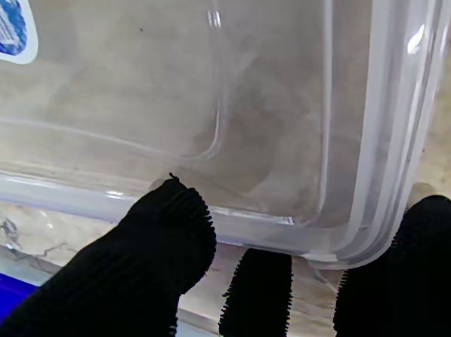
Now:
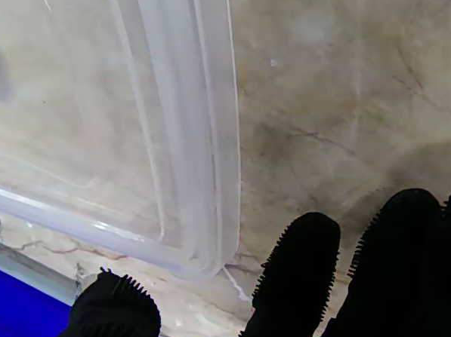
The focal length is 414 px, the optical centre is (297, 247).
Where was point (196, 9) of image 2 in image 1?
out of view
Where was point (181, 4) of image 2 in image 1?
out of view
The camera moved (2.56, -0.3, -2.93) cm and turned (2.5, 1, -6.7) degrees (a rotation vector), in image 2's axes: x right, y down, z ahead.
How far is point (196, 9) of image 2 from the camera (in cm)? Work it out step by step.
In image 1: out of view, so can't triangulate
Depth by eye: about 9.8 cm
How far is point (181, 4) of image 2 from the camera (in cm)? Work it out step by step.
In image 1: out of view, so can't triangulate
Depth by eye: about 9.8 cm
